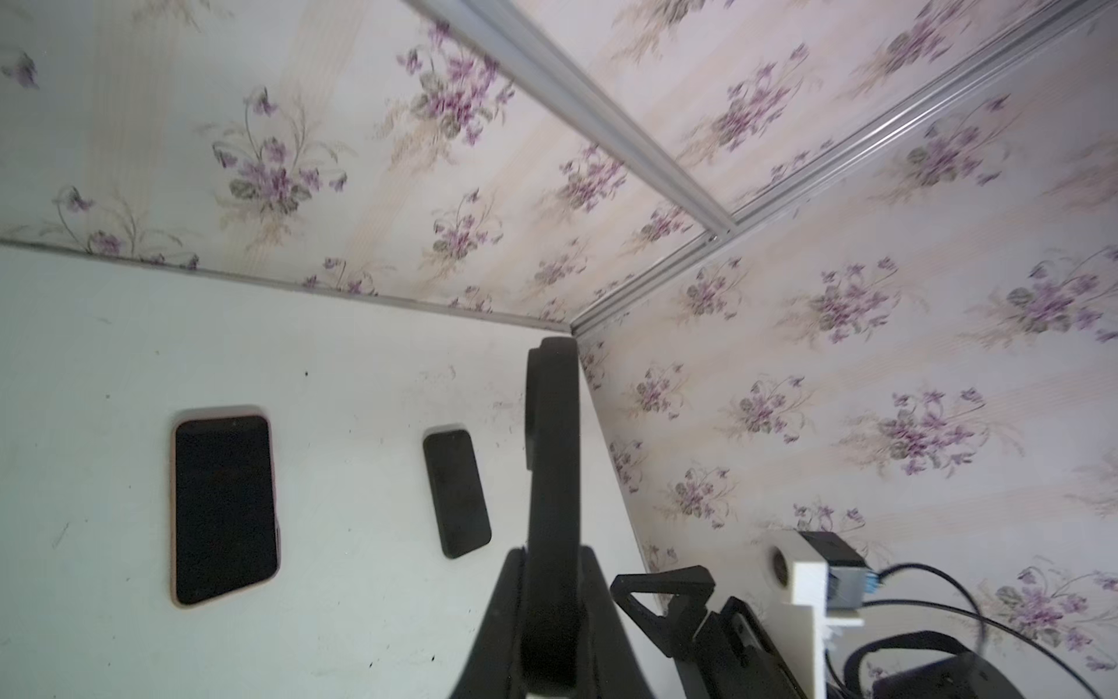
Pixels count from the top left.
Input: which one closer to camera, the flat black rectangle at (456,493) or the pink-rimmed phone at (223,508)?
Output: The pink-rimmed phone.
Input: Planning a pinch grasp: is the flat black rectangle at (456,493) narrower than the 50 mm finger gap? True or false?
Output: False.
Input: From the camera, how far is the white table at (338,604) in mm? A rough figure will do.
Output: 395 mm.
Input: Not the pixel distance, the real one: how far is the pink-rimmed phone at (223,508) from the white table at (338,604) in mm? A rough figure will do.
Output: 140 mm.
